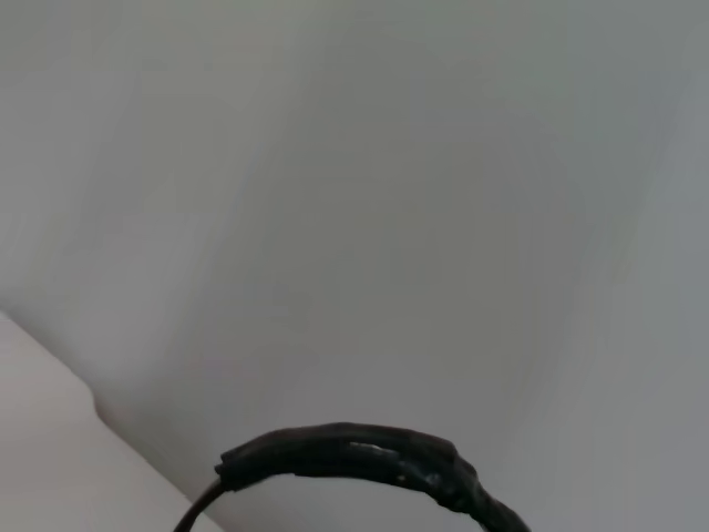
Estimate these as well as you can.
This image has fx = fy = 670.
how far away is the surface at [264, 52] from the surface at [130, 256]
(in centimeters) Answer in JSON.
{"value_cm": 19.7}
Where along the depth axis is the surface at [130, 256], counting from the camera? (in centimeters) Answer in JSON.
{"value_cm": 54.9}
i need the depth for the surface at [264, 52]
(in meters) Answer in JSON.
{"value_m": 0.494}
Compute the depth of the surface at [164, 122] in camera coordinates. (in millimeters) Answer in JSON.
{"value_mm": 535}
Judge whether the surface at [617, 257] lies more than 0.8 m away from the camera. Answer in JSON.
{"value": false}
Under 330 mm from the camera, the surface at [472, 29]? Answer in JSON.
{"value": false}
